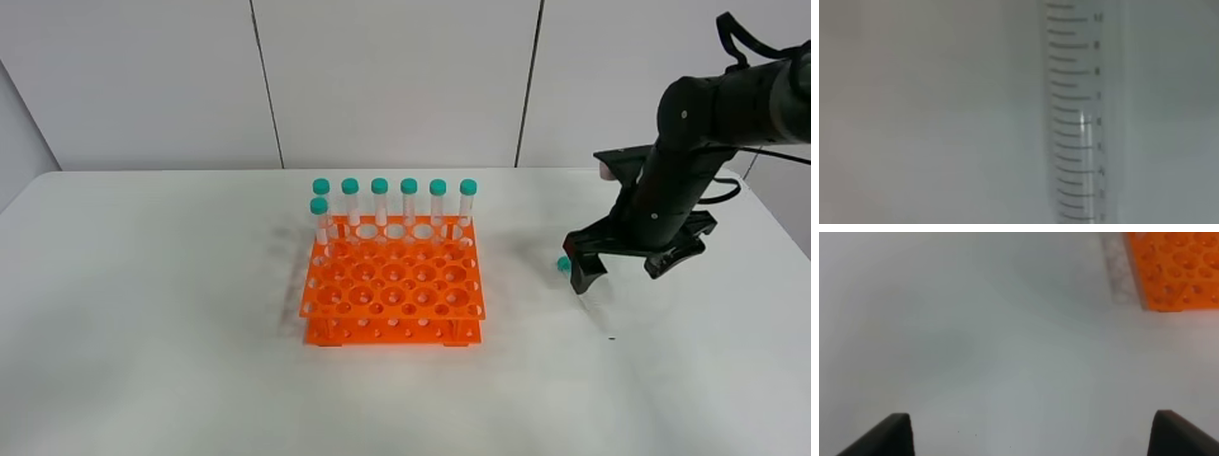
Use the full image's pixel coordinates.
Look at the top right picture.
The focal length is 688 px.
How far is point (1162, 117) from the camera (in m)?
0.194
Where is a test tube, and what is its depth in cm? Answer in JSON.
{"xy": [1069, 54], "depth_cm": 18.9}
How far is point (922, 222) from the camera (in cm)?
20.1
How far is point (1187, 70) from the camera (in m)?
0.190
